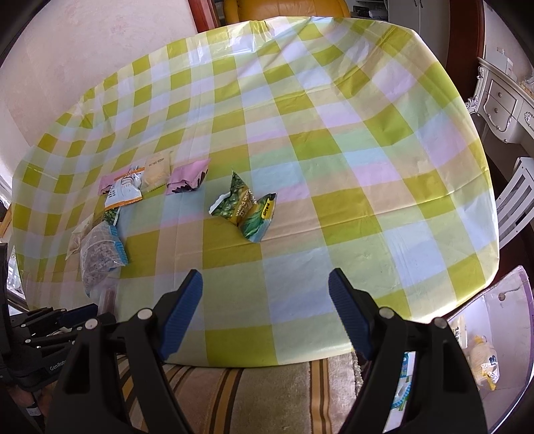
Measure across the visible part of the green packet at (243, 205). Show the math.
True size ≈ 4.8 cm
Endpoints: (224, 194), (270, 221)
Size in pixels = √((270 - 224)² + (221 - 194)²) = 53 px
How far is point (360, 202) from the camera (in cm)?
19.0
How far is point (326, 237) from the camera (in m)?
0.178
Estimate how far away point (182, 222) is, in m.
0.215
